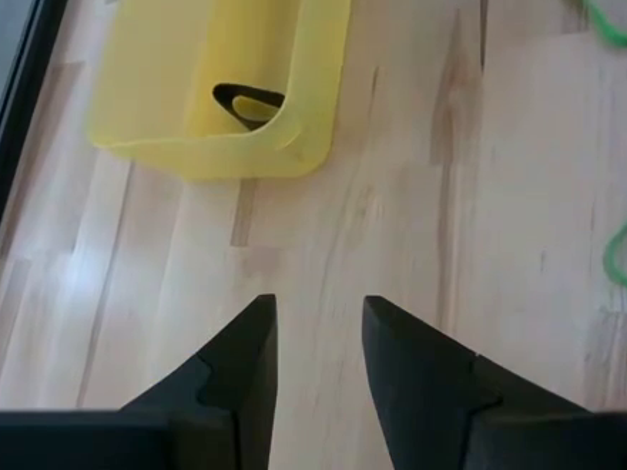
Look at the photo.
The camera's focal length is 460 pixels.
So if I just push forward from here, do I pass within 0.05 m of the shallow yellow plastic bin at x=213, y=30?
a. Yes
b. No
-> b
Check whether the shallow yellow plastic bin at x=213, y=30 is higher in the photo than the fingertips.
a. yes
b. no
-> a
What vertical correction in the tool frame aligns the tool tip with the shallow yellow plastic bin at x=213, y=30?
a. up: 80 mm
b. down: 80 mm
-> a
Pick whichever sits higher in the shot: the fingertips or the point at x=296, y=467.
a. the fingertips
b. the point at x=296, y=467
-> a
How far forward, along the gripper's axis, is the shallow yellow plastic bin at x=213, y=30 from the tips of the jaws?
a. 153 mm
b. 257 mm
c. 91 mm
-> b
